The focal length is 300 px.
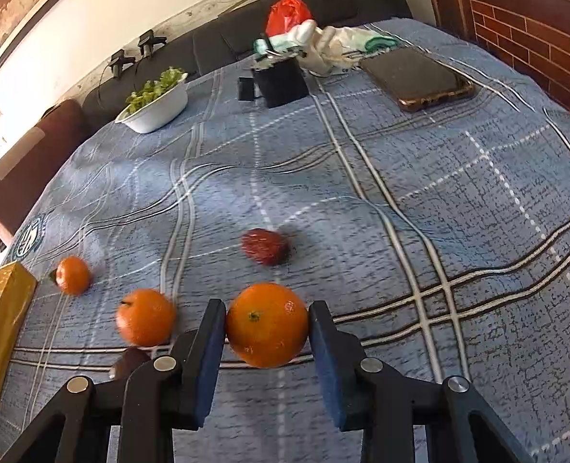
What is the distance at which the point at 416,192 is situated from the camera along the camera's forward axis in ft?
0.537

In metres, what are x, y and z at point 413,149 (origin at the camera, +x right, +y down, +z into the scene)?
(0.088, -0.056, 0.183)

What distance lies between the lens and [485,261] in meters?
0.118

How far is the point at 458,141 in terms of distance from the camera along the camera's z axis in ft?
0.544

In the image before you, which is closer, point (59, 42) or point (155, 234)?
point (155, 234)

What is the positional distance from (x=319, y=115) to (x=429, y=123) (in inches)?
4.24

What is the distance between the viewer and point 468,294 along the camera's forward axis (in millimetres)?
113

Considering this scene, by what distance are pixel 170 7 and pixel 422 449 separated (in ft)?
6.034

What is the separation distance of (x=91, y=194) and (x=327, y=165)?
35.7 cm

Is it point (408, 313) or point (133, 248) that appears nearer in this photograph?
point (408, 313)

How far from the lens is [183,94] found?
1.456 feet

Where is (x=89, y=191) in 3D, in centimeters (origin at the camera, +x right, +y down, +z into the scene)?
(-30.2, -6.3, 38.5)

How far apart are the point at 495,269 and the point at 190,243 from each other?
200mm

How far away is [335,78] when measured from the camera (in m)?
0.327

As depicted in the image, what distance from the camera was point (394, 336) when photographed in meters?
0.120

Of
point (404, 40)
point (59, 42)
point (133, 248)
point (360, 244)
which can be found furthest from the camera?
point (59, 42)

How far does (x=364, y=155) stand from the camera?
0.666 ft

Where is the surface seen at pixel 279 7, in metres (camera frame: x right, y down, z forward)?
(-0.004, -0.785, 0.820)

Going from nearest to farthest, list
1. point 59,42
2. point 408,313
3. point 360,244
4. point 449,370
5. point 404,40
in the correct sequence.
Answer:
point 449,370
point 408,313
point 360,244
point 404,40
point 59,42

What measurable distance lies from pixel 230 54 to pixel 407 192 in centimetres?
136.7

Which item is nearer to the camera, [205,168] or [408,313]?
[408,313]

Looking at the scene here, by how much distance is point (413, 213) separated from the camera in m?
0.157

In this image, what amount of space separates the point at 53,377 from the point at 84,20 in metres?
1.951
